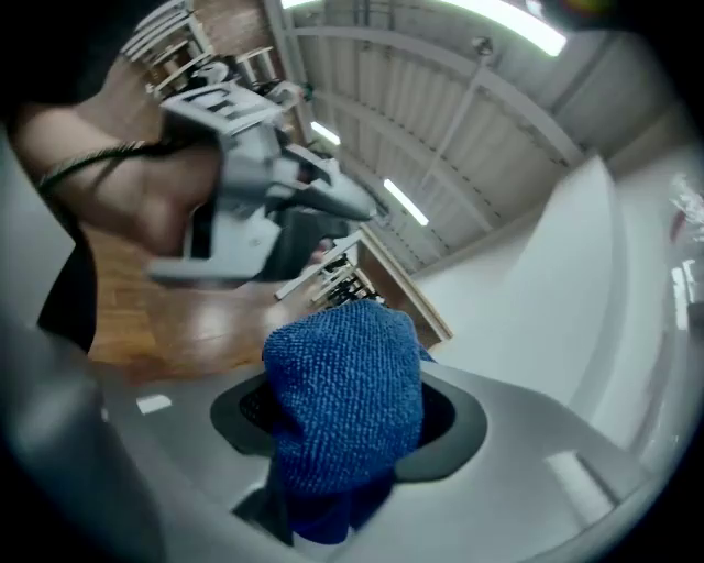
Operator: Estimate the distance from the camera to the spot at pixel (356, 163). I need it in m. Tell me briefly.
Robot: Close to 3.57 metres.
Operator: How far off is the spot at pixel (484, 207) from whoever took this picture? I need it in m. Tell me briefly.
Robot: Somewhere near 1.92 metres.
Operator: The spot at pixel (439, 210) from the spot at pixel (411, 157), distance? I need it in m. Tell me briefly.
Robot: It comes to 1.07 metres.
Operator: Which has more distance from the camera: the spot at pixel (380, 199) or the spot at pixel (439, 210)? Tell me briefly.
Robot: I'd go with the spot at pixel (380, 199).
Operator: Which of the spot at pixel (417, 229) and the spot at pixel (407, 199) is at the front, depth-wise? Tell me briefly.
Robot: Closer: the spot at pixel (407, 199)
